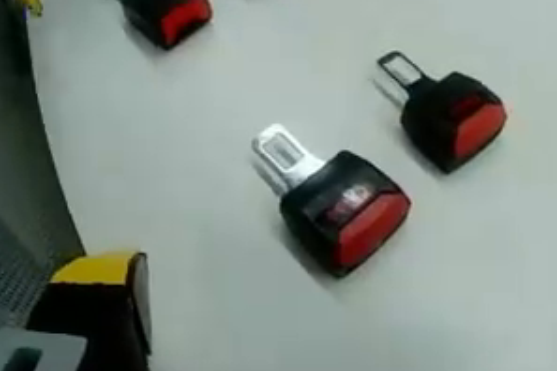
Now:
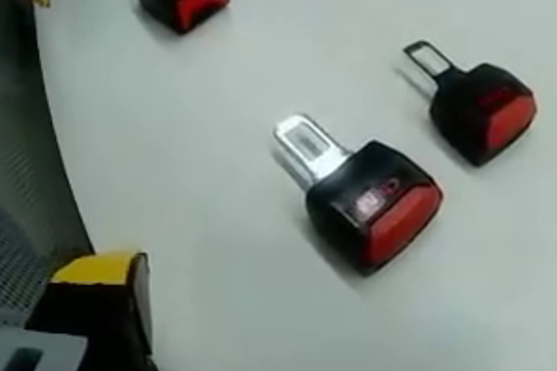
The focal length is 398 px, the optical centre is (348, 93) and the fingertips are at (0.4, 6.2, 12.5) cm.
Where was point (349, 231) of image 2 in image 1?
[320, 237]
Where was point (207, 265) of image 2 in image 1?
[193, 270]
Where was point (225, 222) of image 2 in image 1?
[209, 229]
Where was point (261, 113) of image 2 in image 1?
[242, 124]
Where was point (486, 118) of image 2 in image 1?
[454, 127]
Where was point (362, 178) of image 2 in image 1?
[333, 187]
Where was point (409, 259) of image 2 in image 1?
[380, 263]
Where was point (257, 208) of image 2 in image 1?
[238, 216]
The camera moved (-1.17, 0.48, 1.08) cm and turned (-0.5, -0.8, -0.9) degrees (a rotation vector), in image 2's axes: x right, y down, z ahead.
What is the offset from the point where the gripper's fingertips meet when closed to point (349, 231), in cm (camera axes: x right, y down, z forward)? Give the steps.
In image 1: (320, 237)
Lens distortion: small
Corrected for the turn = (320, 237) rotated by (0.5, 0.8, 0.9) degrees = (323, 233)
Parallax in x = 323 − 349 = -26 px
Pixels from centre = 323 − 348 = -25 px
Depth = (focal length × move right − pixels from centre × move ahead) / parallax = (398 × (-1.17) − (-25) × 1.08) / (-26) = (-465.66 − (-27)) / (-26) = -438.66 / (-26) = 16.9 cm
Right of the camera ≈ 0.1 cm
Down from the camera ≈ 6.1 cm
Offset = (right, down, depth) − fingertips = (0.1, 6.1, 16.9) − (0.4, 6.2, 12.5) = (-0.3, -0.1, 4.4) cm
If I closed now, would that point be between the fingertips? no
